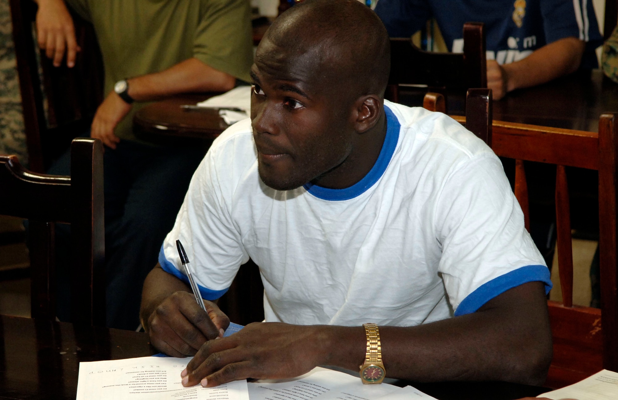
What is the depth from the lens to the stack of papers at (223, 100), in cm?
401.9
